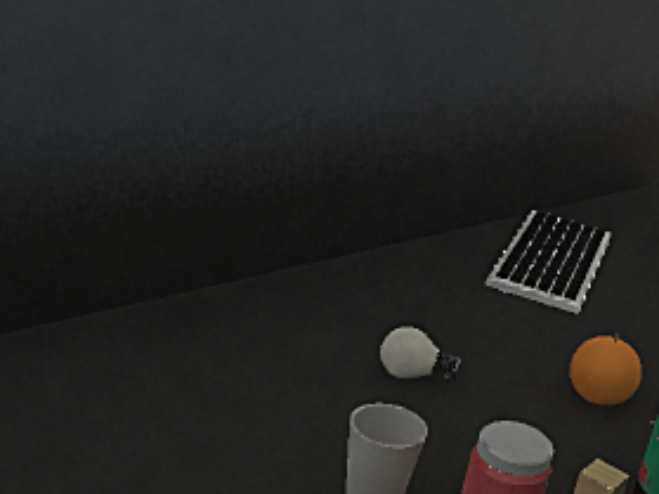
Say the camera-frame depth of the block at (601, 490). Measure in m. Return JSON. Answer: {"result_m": 1.05}
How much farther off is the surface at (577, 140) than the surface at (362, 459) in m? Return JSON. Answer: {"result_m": 0.80}
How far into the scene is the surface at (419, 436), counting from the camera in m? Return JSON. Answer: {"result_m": 1.01}
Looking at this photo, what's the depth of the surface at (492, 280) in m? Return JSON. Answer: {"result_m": 1.49}
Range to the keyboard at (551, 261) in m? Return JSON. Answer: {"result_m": 1.57}
